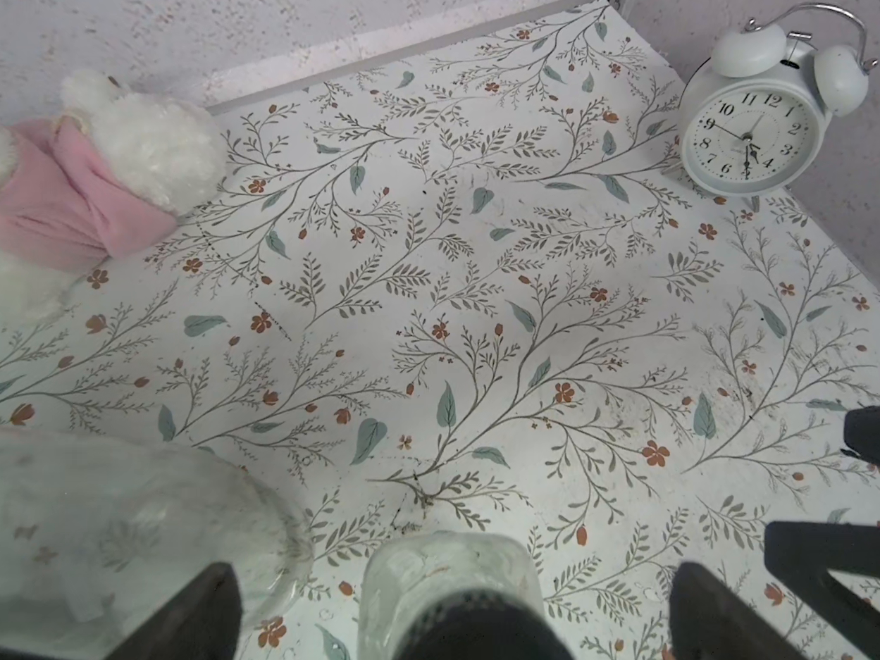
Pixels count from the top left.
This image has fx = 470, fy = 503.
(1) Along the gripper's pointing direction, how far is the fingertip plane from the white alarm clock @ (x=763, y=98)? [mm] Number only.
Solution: 338
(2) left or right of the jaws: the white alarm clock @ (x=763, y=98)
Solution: right
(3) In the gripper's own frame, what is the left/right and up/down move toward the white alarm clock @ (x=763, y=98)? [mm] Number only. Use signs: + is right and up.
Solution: 237, 65
